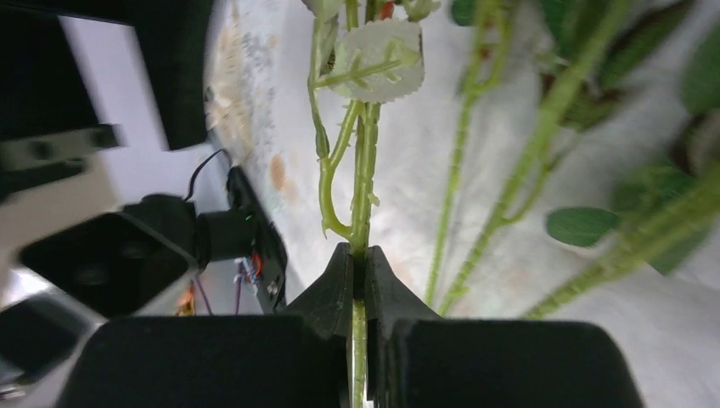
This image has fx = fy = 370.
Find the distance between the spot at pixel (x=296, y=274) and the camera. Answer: about 0.392 m
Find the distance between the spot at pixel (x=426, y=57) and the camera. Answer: about 0.224 m
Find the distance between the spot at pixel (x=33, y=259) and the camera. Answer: about 0.117 m
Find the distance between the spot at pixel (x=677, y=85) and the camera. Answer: about 0.132 m
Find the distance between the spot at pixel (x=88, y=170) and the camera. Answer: about 0.133 m
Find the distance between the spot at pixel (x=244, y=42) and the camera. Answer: about 0.465 m
